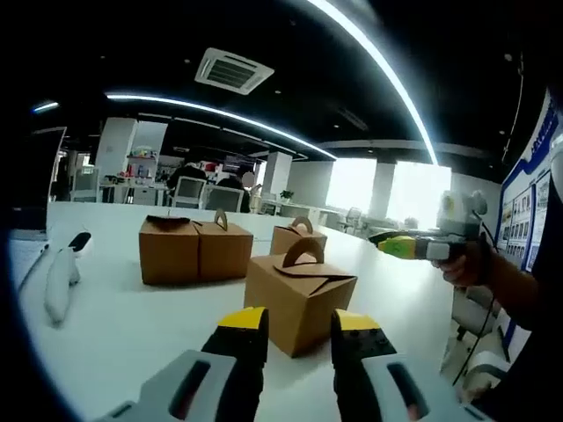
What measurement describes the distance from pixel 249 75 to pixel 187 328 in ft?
8.89

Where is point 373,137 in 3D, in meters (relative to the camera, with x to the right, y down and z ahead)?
(1.756, -2.016, 3.588)

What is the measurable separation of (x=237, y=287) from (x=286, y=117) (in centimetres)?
396.7

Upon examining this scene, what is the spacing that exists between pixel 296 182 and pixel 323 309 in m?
6.11

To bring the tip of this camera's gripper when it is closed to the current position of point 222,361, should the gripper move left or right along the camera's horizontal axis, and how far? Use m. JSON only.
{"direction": "left", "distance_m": 0.024}

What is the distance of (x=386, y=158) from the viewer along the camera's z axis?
421.3 centimetres

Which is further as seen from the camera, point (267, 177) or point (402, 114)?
point (267, 177)

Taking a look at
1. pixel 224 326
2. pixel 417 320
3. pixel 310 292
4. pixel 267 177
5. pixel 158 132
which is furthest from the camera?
pixel 267 177

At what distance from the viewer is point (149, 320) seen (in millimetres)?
145

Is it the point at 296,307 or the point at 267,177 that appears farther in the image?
the point at 267,177

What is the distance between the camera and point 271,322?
0.18 meters

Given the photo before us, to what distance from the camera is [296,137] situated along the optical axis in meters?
4.31

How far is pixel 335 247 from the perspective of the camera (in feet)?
2.40

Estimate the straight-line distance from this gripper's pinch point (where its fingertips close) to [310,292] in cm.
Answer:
3.8

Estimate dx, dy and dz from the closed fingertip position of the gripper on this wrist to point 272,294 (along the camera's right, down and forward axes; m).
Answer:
(-0.021, 0.019, 0.057)

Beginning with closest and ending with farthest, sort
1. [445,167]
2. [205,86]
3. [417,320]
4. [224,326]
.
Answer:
[224,326] → [417,320] → [205,86] → [445,167]

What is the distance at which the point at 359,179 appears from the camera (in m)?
4.78

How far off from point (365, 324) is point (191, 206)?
2.88 m

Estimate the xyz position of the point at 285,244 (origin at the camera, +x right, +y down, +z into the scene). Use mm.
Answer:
(-24, 42, 431)

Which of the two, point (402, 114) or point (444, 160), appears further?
point (444, 160)

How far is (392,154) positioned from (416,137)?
1.08m

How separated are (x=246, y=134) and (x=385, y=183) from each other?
3.98 m

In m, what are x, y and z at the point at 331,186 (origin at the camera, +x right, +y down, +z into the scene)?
(1.047, -1.177, 5.323)

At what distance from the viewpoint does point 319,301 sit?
16.5 centimetres

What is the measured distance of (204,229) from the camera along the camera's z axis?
280mm

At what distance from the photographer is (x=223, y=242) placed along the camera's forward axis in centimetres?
28.7

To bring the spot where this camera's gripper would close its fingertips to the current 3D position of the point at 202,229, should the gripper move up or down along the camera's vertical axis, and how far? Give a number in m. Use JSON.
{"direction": "up", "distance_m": 0.045}
